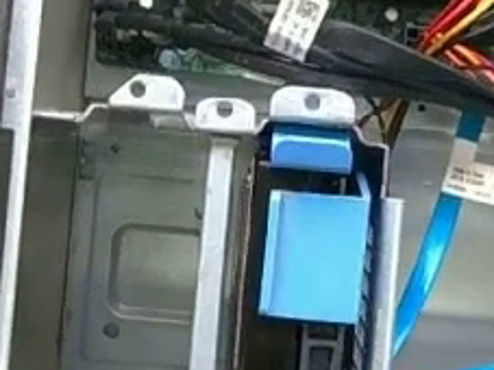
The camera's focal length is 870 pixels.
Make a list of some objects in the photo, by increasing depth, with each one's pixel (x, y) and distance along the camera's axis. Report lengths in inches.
1. blue plastic latch: [329, 151], 6.9 in
2. blue plastic latch: [316, 244], 7.0 in

